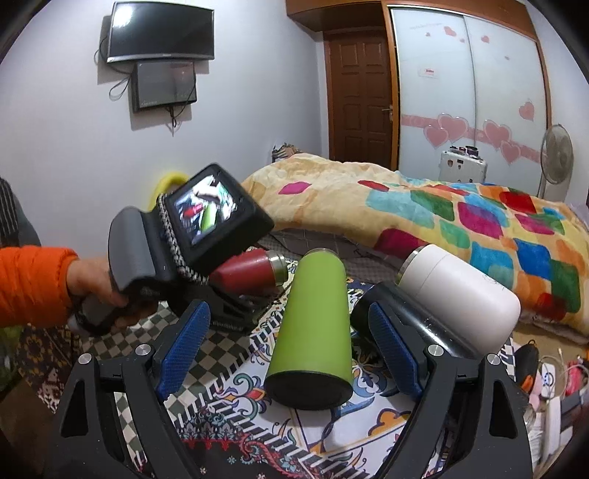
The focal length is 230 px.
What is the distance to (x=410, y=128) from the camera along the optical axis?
5.066 ft

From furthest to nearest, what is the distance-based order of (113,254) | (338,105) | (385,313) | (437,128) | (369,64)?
(338,105) > (369,64) > (437,128) > (113,254) > (385,313)

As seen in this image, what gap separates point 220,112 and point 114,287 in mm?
1554

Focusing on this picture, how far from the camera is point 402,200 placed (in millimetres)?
517

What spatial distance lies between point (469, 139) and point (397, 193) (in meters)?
1.545

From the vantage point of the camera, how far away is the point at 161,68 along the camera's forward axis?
79.1 centimetres

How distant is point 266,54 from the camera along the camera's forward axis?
4.766ft

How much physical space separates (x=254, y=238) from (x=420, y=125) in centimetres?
199.7

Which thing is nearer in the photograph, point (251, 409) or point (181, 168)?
point (251, 409)

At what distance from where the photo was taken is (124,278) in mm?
115

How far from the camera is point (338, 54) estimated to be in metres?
1.937

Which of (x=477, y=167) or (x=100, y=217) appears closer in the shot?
(x=100, y=217)

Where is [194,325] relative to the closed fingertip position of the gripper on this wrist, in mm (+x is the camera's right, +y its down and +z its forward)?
(-44, 1, -35)

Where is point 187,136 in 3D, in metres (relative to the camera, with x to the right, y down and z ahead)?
(-0.613, -0.661, 1.182)

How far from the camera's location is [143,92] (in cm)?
78.2

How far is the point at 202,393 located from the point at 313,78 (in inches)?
113.44

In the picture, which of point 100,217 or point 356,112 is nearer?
point 100,217

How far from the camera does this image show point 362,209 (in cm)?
49.0

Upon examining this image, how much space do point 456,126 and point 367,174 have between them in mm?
1320

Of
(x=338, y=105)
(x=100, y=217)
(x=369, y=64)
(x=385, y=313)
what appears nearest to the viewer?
(x=385, y=313)

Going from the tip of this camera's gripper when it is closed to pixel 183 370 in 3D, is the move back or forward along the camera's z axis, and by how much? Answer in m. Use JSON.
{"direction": "back", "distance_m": 0.051}

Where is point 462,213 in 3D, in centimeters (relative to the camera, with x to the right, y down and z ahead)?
(49.6, -8.9, 50.6)

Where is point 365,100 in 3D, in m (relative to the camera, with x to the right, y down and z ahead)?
(0.874, -1.624, 2.090)

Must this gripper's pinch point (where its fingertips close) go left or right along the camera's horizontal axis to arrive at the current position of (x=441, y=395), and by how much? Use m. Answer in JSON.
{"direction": "right", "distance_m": 0.048}

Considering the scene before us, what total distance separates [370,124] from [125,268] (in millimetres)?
2712

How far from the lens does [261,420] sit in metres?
0.142

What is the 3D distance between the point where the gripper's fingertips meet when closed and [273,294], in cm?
15.4
